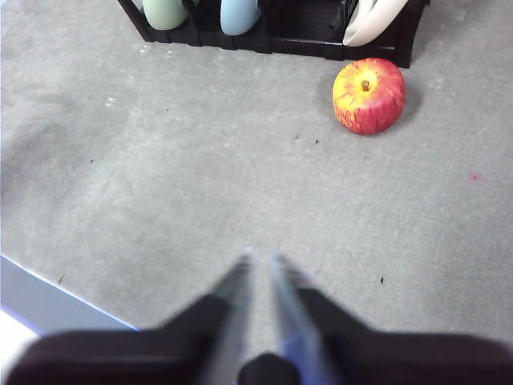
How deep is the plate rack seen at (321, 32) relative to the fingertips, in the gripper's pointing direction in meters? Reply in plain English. The approach-axis offset between the TCP and the plate rack seen at (321, 32) is 0.398 meters.
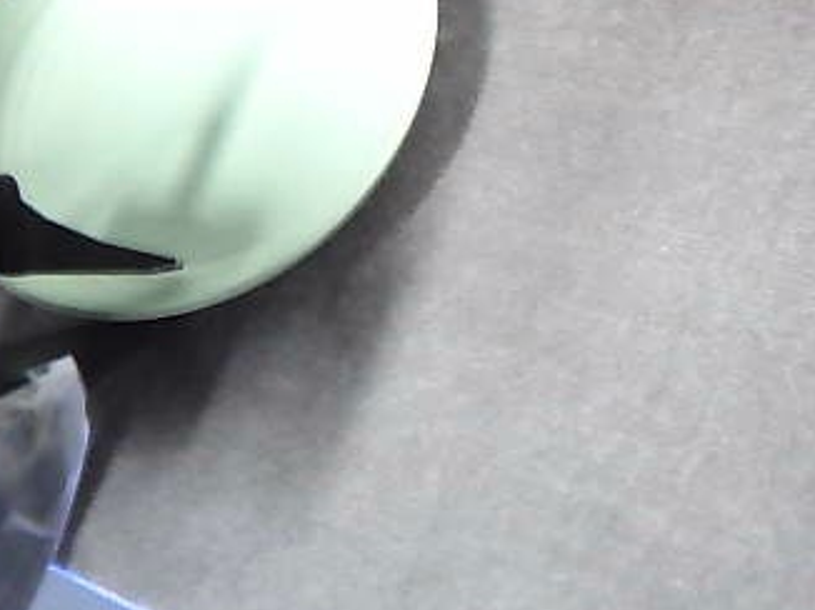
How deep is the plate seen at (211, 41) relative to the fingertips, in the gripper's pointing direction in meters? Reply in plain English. The approach-axis offset between the TCP and the plate is 0.320 meters.
